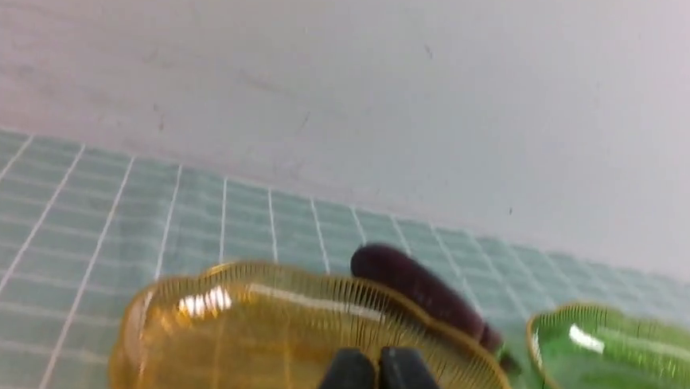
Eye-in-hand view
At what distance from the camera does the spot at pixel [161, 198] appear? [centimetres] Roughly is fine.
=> 68
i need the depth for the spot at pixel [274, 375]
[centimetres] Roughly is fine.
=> 46
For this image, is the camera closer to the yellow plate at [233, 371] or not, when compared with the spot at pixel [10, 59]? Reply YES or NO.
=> YES.
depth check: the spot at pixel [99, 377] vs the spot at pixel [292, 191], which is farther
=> spot at pixel [292, 191]
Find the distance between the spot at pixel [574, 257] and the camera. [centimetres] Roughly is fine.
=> 88
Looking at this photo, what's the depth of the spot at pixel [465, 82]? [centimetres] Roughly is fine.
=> 78
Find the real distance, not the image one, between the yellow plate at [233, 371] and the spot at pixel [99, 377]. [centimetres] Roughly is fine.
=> 8
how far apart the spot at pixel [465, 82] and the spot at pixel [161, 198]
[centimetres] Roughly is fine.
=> 34
